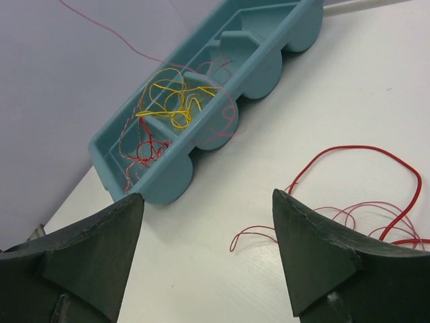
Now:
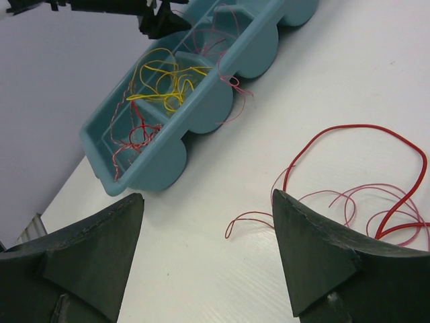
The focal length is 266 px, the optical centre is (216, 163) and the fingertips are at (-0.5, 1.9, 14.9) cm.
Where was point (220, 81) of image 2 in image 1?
[227, 100]
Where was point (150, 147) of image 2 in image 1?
[159, 161]
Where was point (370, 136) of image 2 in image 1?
[368, 156]
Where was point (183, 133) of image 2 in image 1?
[191, 149]
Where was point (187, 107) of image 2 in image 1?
[196, 124]
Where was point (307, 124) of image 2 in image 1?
[309, 143]
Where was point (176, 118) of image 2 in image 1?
[186, 134]
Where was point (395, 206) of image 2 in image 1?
[392, 223]
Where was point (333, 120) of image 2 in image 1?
[334, 141]
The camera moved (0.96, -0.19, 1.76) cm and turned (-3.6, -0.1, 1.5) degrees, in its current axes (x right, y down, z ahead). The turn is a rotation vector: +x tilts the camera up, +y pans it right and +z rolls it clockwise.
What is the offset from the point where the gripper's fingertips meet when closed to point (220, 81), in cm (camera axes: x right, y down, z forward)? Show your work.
In image 1: (227, 100)
Lens distortion: small
With the camera's turn undone = (227, 100) rotated by (3.6, 0.1, -1.5) degrees = (226, 82)
Disparity in x = 226 − 220 = 6 px, too small to triangulate
Estimated depth ≈ 37.9 cm
Right of the camera = (x − centre x) × depth / focal length = (220 − 216) × 37.9 / 266 = 0.6 cm
Down from the camera = (y − centre y) × depth / focal length = (81 − 163) × 37.9 / 266 = -11.7 cm
From the fingertips = (right, down, depth) − fingertips = (0.6, -11.7, 37.9) − (-0.5, 1.9, 14.9) = (1.1, -13.6, 23.0) cm
Between the fingers? no
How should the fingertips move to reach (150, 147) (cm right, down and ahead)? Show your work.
In image 1: (159, 161)
Lens distortion: small
With the camera's turn undone = (159, 161) rotated by (3.6, 0.1, -1.5) degrees = (159, 146)
Disparity in x = 159 − 150 = 9 px, too small to triangulate
Estimated depth ≈ 35.9 cm
Right of the camera = (x − centre x) × depth / focal length = (150 − 216) × 35.9 / 266 = -8.9 cm
Down from the camera = (y − centre y) × depth / focal length = (147 − 163) × 35.9 / 266 = -2.2 cm
From the fingertips = (right, down, depth) − fingertips = (-8.9, -2.2, 35.9) − (-0.5, 1.9, 14.9) = (-8.4, -4.1, 21.0) cm
Between the fingers? no
